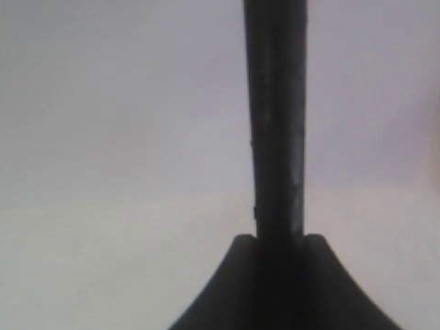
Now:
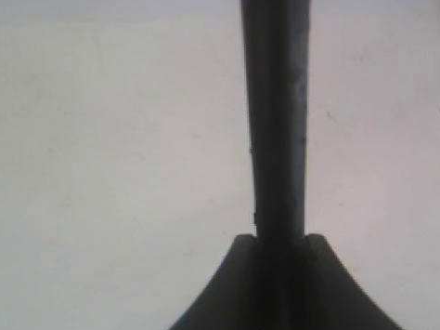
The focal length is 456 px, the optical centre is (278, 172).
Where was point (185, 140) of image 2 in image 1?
[195, 279]
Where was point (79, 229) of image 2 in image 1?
out of view
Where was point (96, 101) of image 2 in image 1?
[116, 252]
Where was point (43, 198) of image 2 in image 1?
[63, 323]
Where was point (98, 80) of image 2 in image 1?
[120, 236]
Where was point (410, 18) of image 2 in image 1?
[404, 187]
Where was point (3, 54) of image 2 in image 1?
[36, 219]
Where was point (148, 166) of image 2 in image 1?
[160, 299]
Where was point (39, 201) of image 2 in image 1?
[59, 325]
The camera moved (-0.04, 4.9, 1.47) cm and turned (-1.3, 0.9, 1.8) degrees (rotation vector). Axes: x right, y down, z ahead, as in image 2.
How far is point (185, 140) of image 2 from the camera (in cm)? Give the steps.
Match in image 1: (195, 279)
Lens distortion: small
With the camera's turn undone = (195, 279) rotated by (1.3, -0.9, -1.8) degrees = (191, 271)
Shift in y = 271 - 140 = 131 px
Pixels from centre = 271 - 172 = 99 px
Depth = (focal length * move down - pixels from centre * move ahead) / shift = (456 * 4.9 - 99 * 1.47) / 131 = (2234.4 - 145.53) / 131 = 2088.87 / 131 = 15.9 cm
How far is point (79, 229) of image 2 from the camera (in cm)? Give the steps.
Match in image 1: out of view, so can't triangulate
Depth by eye: about 18.0 cm
